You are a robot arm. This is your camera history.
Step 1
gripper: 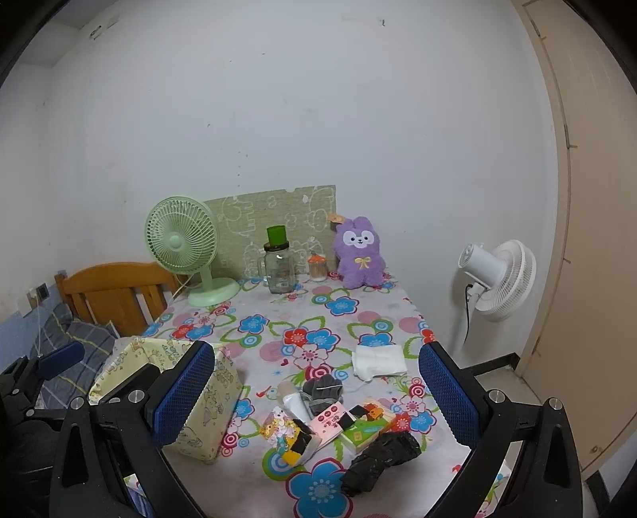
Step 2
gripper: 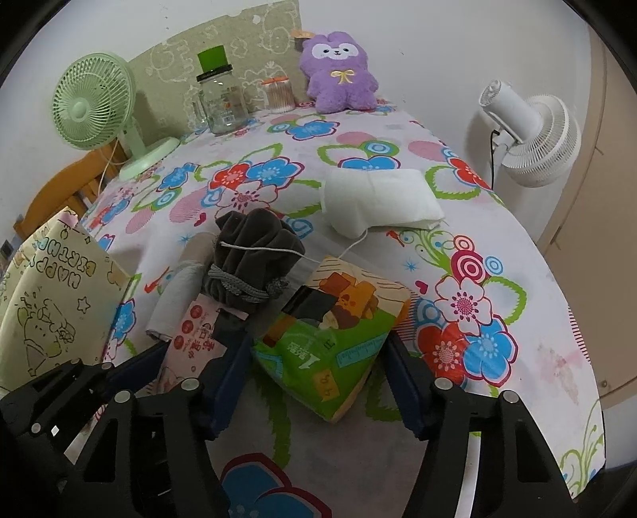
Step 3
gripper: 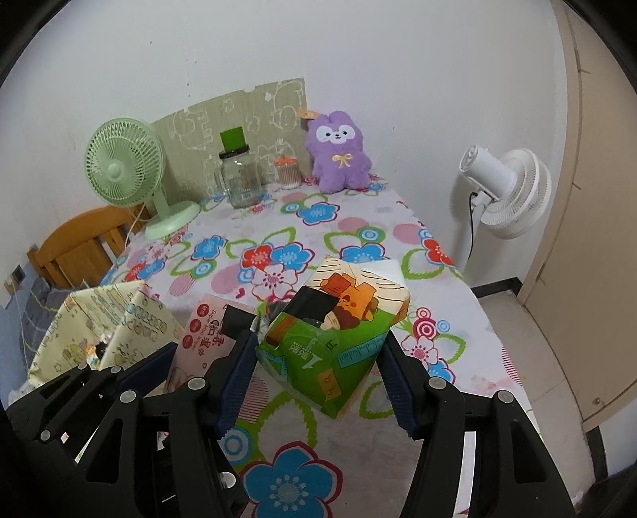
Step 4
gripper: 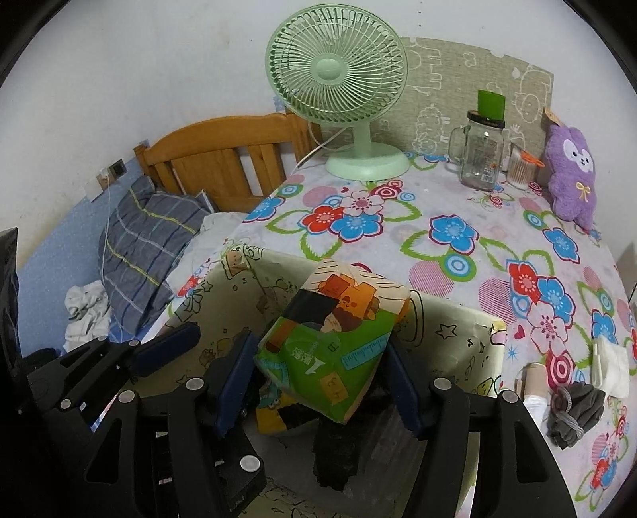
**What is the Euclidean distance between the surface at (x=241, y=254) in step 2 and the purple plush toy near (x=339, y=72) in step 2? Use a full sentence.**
The vector from the surface at (x=241, y=254) in step 2 to the purple plush toy near (x=339, y=72) in step 2 has a length of 16.7 inches.

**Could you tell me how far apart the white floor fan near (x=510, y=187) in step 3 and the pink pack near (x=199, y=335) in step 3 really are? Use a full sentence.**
The direct distance between the white floor fan near (x=510, y=187) in step 3 and the pink pack near (x=199, y=335) in step 3 works out to 29.0 inches.

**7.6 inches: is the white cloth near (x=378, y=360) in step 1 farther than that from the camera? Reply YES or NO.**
YES

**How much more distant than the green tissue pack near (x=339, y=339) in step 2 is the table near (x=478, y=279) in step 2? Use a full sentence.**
Subtracting the depth of the green tissue pack near (x=339, y=339) in step 2 from that of the table near (x=478, y=279) in step 2 gives 1.3 inches.

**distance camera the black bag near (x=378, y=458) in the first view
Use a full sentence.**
The black bag near (x=378, y=458) in the first view has a depth from the camera of 8.2 inches.

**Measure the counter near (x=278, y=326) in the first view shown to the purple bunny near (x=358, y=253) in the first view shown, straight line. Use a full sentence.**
Going straight from the counter near (x=278, y=326) in the first view shown to the purple bunny near (x=358, y=253) in the first view shown covers 11.9 inches.

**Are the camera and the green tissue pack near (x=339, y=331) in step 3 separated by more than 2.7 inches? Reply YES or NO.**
YES

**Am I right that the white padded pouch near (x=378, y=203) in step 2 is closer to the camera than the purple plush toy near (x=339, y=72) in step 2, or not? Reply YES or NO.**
YES

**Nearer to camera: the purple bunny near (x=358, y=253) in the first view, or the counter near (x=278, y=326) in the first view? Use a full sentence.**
Of the purple bunny near (x=358, y=253) in the first view and the counter near (x=278, y=326) in the first view, the shallower in depth is the counter.

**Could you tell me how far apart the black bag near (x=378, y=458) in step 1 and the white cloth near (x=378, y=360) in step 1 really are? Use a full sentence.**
Measured in 3D, the distance from the black bag near (x=378, y=458) in step 1 to the white cloth near (x=378, y=360) in step 1 is 7.1 inches.

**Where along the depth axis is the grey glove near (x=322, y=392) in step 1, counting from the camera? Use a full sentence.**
The grey glove near (x=322, y=392) in step 1 has a depth from the camera of 12.3 inches.

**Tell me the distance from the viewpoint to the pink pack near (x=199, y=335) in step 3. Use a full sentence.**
The distance between the lens and the pink pack near (x=199, y=335) in step 3 is 5.0 inches.

